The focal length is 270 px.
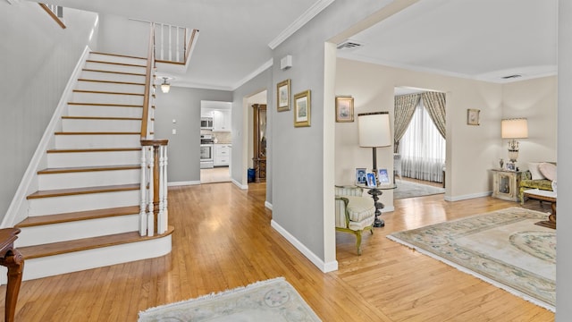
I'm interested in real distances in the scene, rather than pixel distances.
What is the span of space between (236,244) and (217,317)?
130 centimetres

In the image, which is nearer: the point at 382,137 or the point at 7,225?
the point at 7,225

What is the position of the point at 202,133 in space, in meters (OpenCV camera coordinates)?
(-3.58, -1.17, 11.41)

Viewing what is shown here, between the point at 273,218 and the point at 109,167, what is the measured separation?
213 cm

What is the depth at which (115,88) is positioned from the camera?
428 cm

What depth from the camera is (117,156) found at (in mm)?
3344

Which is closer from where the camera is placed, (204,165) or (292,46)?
(292,46)

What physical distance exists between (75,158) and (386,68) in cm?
470

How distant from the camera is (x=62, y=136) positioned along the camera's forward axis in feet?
10.8

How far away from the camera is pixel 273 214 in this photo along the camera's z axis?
3.77m

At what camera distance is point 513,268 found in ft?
8.30

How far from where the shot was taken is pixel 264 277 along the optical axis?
2.36 m

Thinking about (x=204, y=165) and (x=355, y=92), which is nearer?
(x=355, y=92)

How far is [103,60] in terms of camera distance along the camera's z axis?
15.7 feet

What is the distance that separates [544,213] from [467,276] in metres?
3.37

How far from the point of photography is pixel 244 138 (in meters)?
6.54

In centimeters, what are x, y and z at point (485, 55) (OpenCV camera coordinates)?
(314, -167, 419)

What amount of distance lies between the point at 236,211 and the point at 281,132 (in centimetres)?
184

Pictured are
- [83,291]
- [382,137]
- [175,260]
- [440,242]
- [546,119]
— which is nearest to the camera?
[83,291]

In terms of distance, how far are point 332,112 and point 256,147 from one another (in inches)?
212

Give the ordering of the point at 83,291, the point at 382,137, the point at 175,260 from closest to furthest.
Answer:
the point at 83,291, the point at 175,260, the point at 382,137

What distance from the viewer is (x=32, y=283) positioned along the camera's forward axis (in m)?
2.20

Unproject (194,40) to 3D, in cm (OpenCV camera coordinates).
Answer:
(-128, -168, 372)
